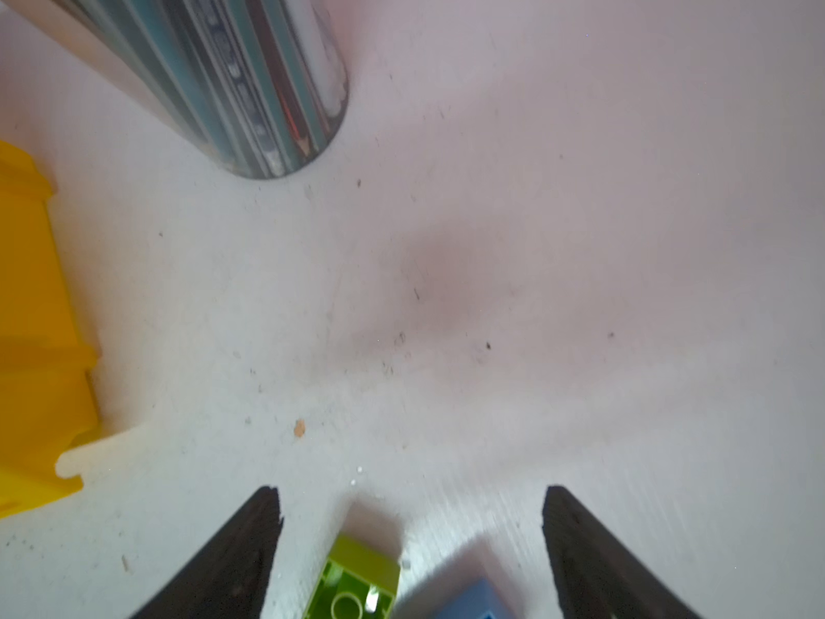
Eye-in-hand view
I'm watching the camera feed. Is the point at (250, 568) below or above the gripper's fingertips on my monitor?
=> Below.
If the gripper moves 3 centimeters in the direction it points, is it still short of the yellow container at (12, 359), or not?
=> Yes.
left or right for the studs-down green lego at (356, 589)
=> Left.
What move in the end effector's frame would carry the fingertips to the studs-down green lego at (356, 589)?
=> Left 2.0 centimeters, down 7.3 centimeters, forward 1.7 centimeters.
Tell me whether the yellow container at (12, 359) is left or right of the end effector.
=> Left.
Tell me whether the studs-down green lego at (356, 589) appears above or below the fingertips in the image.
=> Below.
